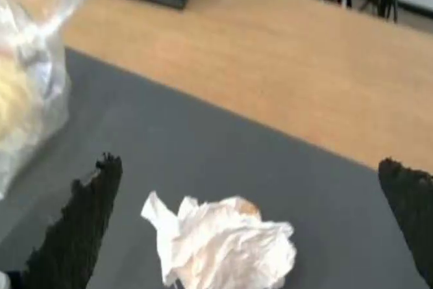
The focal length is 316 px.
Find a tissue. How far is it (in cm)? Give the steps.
Position in the image: (222, 247)
Edge pixels: (156, 246), (296, 254)
Apparent size = sqrt((296 - 156)^2 + (254 - 246)^2) = 140 px
Real size ≈ 9.0 cm
Distance from the camera = focal length * real size / apparent size = 316 * 9.0 / 140 = 20.3 cm
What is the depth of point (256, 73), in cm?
35.6
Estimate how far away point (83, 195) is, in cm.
9.4
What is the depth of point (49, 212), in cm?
8.3
